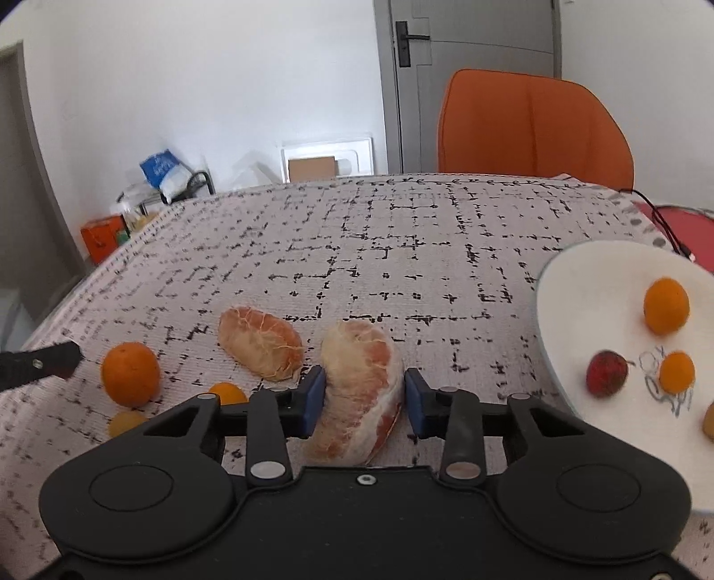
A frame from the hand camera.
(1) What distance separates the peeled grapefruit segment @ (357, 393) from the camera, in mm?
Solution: Estimated at 122 mm.
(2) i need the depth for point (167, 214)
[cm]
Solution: I'd estimate 42.7 cm.
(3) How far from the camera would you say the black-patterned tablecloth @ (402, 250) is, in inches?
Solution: Roughly 10.5 in.
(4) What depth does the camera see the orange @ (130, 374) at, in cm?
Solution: Somewhere near 15.4 cm.
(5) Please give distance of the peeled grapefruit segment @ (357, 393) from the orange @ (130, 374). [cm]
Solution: They're about 13.7 cm apart.
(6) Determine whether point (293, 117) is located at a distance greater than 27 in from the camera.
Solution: yes
